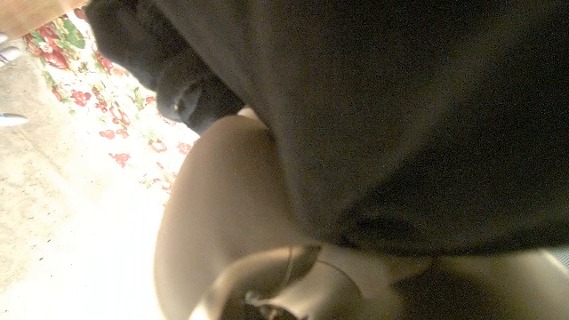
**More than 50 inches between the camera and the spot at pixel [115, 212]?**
Nope

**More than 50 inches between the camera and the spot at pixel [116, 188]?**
Nope

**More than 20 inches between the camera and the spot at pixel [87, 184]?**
Yep

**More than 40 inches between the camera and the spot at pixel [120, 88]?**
Nope

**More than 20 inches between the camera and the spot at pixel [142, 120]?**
Yep

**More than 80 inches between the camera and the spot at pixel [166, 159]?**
Nope

